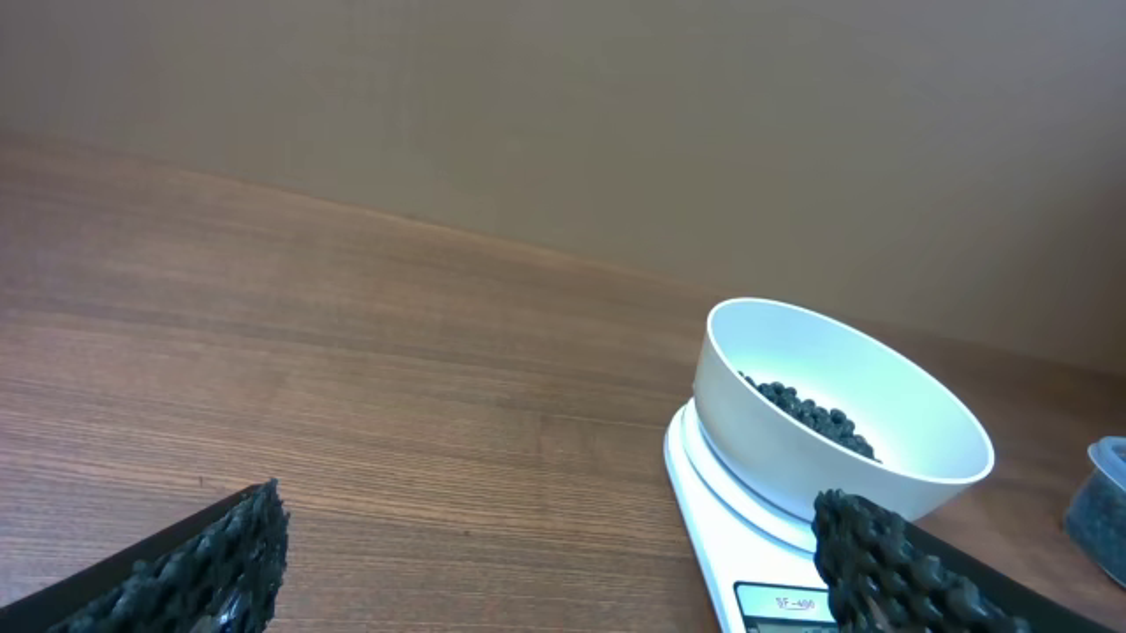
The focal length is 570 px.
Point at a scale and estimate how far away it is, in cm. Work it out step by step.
Pixel: (752, 542)
Edge pixels: (692, 540), (780, 509)
Apparent span = sqrt((780 - 692)^2 + (540 - 509)^2) = 93 px
True span ≈ 5.1 cm
Depth = focal length * true span / apparent span = 570 * 5.1 / 93 = 31.3 cm
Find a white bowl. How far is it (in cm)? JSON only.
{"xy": [771, 341], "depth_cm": 40.8}
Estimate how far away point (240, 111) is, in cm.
53.5
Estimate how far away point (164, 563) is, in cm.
6.8
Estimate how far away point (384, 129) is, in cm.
55.6
